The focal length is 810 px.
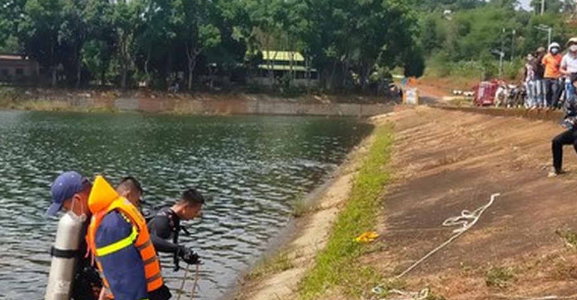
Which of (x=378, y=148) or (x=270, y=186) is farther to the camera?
(x=378, y=148)

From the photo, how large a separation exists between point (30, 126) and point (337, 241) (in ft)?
143

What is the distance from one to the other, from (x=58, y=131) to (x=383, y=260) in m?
40.2

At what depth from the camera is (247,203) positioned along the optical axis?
74.5ft

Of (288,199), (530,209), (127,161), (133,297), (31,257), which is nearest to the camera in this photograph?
(133,297)

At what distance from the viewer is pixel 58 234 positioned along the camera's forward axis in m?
6.94

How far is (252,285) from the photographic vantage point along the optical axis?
1320 centimetres

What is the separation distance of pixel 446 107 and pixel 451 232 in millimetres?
42300

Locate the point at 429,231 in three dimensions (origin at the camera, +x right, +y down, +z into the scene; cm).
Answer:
(233, 134, 1334)

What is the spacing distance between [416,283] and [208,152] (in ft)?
94.6

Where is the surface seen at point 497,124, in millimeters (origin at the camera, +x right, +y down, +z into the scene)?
(7728, -932, 29888)

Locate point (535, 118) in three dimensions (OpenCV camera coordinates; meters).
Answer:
(7.77, -0.99, 25.35)

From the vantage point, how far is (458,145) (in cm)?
2877

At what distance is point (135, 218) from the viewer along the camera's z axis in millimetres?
5744

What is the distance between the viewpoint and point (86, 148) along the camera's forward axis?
3840cm

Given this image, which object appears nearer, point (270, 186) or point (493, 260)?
point (493, 260)

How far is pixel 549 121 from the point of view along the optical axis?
23.4 metres

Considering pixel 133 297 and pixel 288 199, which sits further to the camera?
pixel 288 199

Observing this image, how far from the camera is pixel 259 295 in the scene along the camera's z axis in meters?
12.2

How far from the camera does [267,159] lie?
117 feet

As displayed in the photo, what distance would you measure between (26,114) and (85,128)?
2044 centimetres

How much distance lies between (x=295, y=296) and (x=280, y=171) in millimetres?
20162

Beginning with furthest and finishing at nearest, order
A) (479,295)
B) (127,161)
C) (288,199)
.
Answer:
(127,161), (288,199), (479,295)
